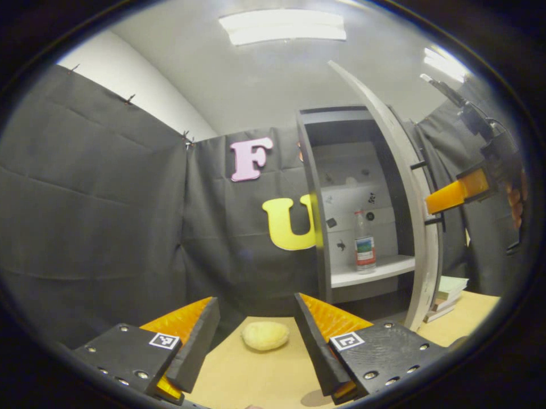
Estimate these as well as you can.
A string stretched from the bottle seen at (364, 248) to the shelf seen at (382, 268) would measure 12.2 cm.
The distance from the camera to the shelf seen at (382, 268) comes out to 51.1 cm.
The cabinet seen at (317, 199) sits 51.1 cm from the camera.
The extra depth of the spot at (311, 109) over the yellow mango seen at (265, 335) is 9.6 cm.
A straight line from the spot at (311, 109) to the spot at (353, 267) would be 71.0 cm long.
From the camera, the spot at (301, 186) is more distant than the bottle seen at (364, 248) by 52.0 cm.
